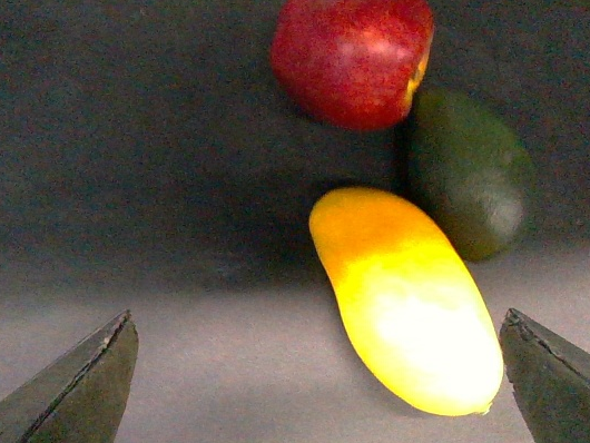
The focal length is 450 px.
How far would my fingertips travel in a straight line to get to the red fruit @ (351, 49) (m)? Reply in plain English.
Distance from the claw tips to the red fruit @ (351, 49) is estimated at 0.156 meters.
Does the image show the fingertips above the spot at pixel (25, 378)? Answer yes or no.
Yes.
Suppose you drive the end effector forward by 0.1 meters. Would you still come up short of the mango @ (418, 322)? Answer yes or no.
no
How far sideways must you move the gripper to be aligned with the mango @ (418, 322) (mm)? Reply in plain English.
The lateral offset of the mango @ (418, 322) from the gripper fingertips is 53 millimeters right.
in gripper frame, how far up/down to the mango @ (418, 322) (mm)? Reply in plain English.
In the gripper's frame, the vertical correction needed to align with the mango @ (418, 322) is 60 millimeters down.
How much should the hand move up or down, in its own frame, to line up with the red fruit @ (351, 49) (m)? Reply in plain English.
The gripper's vertical error to the red fruit @ (351, 49), expressed in its own frame, is 0.035 meters up.
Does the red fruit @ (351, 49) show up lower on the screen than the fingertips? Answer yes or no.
No.
